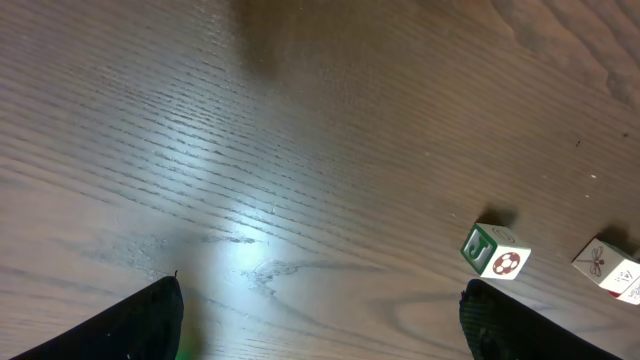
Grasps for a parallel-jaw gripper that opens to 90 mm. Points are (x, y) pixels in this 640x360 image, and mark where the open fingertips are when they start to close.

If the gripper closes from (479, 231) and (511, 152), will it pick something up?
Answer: No

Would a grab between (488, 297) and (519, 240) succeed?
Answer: No

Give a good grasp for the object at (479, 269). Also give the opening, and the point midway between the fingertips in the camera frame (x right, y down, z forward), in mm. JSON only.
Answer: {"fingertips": [[474, 273], [502, 210]], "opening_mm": 61, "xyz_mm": [129, 49, 252]}

